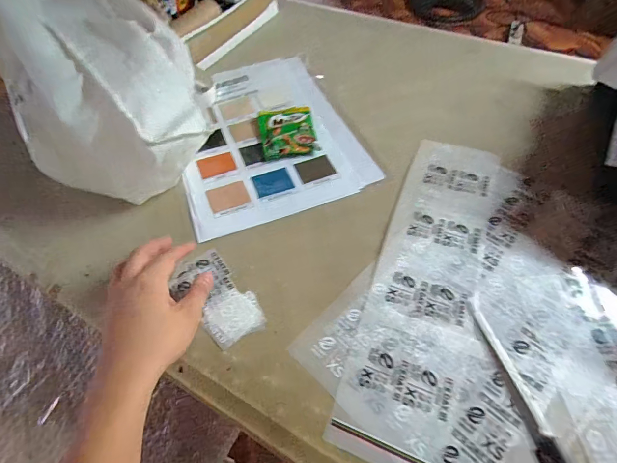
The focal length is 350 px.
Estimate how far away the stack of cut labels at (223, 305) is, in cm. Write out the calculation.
Endpoints: (183, 261), (249, 334)
Physical size ≈ 10.5 cm
Size in the image = √((249 - 183)² + (334 - 261)²) = 98 px
Depth = focal length · physical size / size in the image = 350 · 10.5 / 98 = 37.5 cm
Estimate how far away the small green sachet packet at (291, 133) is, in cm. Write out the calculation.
Endpoints: (259, 137), (314, 128)
Physical size ≈ 8.2 cm
Size in the image = √((314 - 259)² + (137 - 128)²) = 56 px
Depth = focal length · physical size / size in the image = 350 · 8.2 / 56 = 51.2 cm
